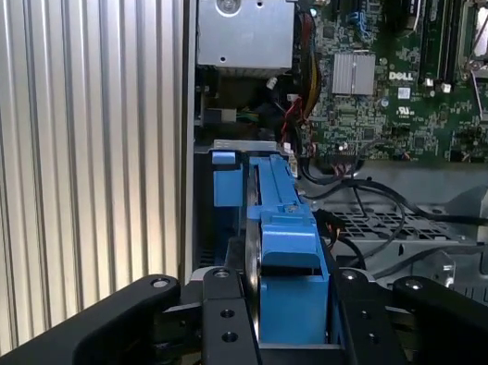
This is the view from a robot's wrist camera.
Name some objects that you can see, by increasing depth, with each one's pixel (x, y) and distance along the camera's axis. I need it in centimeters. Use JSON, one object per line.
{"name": "black cable", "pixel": [360, 263], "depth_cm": 31.4}
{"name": "black cable", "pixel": [296, 145], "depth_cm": 34.5}
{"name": "black cable", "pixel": [362, 153], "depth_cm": 40.5}
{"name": "black cable", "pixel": [304, 164], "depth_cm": 41.0}

